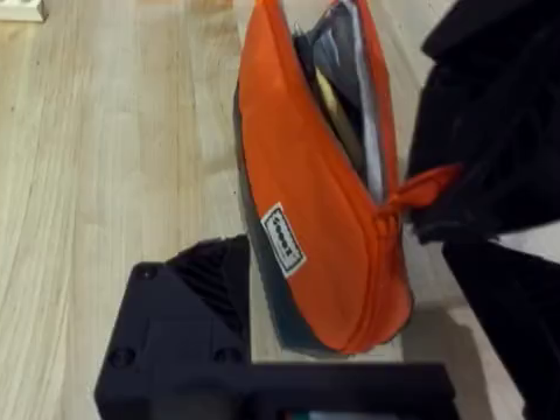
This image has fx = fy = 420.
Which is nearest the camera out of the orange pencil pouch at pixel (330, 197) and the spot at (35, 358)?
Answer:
orange pencil pouch at pixel (330, 197)
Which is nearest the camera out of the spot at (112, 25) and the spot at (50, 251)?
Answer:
spot at (50, 251)
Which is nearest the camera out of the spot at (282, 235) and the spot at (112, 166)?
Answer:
spot at (282, 235)
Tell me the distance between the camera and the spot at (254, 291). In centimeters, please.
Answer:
26.1
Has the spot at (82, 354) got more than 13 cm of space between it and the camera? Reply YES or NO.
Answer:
YES.
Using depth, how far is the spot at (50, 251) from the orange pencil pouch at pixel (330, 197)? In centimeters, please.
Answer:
19.2
